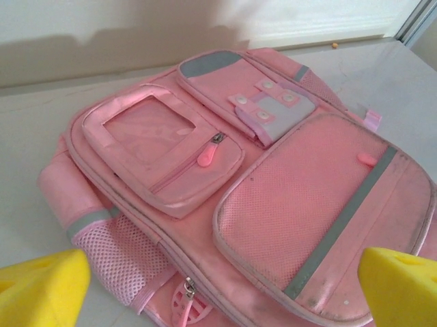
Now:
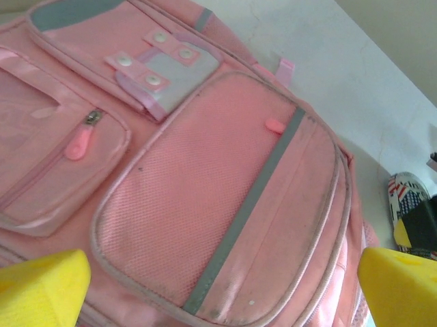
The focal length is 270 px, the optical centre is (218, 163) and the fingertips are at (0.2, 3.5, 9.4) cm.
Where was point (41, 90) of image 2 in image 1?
[184, 116]
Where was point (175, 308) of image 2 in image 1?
[277, 290]
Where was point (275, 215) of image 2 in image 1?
[369, 232]
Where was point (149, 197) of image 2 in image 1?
[257, 201]
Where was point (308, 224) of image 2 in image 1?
[403, 245]
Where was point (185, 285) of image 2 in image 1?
[286, 274]
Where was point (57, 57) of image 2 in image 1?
[194, 95]
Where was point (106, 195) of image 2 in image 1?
[226, 194]
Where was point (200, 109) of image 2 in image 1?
[300, 140]
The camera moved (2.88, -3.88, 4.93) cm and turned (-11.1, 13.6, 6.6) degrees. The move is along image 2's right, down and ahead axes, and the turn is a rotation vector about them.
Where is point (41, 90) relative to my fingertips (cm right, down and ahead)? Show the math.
Match in image 1: (184, 116)
Lens distortion: small
Without the rotation = (184, 116) rotated by (11.1, -13.6, -6.6) degrees = (102, 63)
Shift in x = 102 − 41 = 61 px
Pixels from centre = 102 − 218 = -116 px
Depth = (focal length × move right − pixels from centre × move ahead) / shift = (270 × 2.88 − (-116) × 4.93) / 61 = (777.6 − (-571.88)) / 61 = 1349.48 / 61 = 22.1 cm
Right of the camera ≈ -14.7 cm
Down from the camera ≈ -6.1 cm
From the fingertips = (right, down, depth) − fingertips = (-14.7, -6.1, 22.1) − (0.2, 3.5, 9.4) = (-14.9, -9.6, 12.7) cm
Between the fingers? no
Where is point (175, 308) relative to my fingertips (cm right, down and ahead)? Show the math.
Match in image 1: (277, 290)
Lens distortion: small
Without the rotation = (277, 290) rotated by (11.1, -13.6, -6.6) degrees = (220, 225)
Shift in y = 225 − 308 = -83 px
Pixels from centre = 225 − 163 = 62 px
Depth = (focal length × move down − pixels from centre × move ahead) / shift = (270 × (-3.88) − 62 × 4.93) / (-83) = (-1047.6 − 305.66) / (-83) = -1353.26 / (-83) = 16.3 cm
Right of the camera ≈ -2.7 cm
Down from the camera ≈ 8.9 cm
From the fingertips = (right, down, depth) − fingertips = (-2.7, 8.9, 16.3) − (0.2, 3.5, 9.4) = (-2.9, 5.4, 6.9) cm
Between the fingers? no
